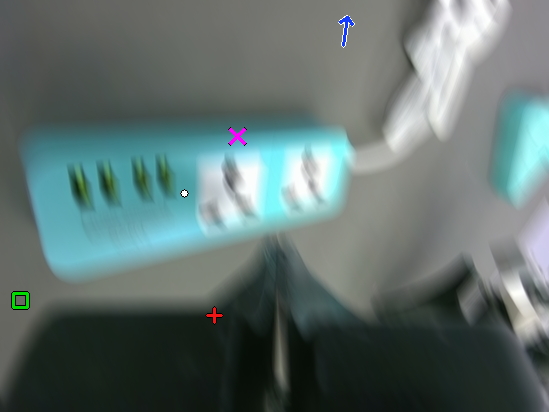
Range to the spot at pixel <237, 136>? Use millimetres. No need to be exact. 166 millimeters
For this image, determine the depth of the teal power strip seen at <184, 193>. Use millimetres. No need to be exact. 150 millimeters
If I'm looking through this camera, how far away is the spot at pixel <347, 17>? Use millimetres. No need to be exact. 199 millimeters
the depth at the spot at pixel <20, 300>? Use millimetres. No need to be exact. 157 millimeters
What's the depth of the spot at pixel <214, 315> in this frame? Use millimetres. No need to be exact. 34 millimeters
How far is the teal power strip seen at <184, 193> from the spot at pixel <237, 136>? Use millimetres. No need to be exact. 39 millimeters
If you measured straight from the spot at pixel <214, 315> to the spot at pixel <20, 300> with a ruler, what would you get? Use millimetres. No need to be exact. 172 millimeters
